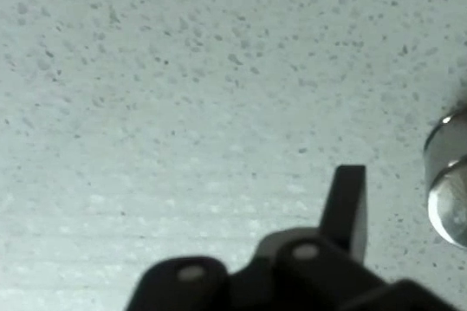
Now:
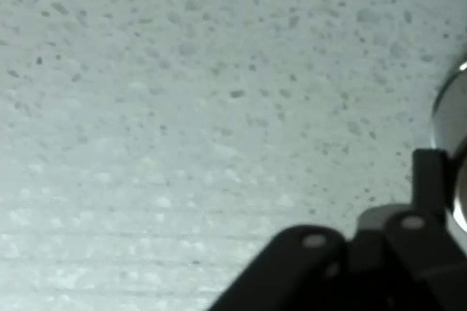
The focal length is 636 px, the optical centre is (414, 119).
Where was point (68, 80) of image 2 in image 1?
[191, 145]
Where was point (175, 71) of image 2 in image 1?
[260, 136]
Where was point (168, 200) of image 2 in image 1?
[257, 223]
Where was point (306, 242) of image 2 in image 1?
on the gripper
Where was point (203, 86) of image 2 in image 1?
[279, 145]
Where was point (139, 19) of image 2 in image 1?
[237, 104]
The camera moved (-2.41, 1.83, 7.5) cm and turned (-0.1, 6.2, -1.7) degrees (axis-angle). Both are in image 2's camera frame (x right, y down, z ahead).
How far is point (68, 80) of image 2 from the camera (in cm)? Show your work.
In image 1: (191, 145)
Lens distortion: small
With the camera's turn undone = (191, 145) rotated by (0.1, -6.2, 1.7) degrees = (110, 137)
Shift in y = 137 − 80 = 57 px
Pixels from centre = 137 − 119 = 18 px
Depth = (focal length × move down − pixels from centre × move ahead) / shift = (636 × 1.83 − 18 × 7.5) / 57 = (1163.88 − 135) / 57 = 1028.88 / 57 = 18.1 cm
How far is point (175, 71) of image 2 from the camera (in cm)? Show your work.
In image 1: (260, 136)
Lens distortion: small
With the camera's turn undone = (260, 136) rotated by (0.1, -6.2, 1.7) degrees = (184, 130)
Shift in y = 130 − 71 = 59 px
Pixels from centre = 130 − 119 = 11 px
Depth = (focal length × move down − pixels from centre × move ahead) / shift = (636 × 1.83 − 11 × 7.5) / 59 = (1163.88 − 82.5) / 59 = 1081.38 / 59 = 18.3 cm
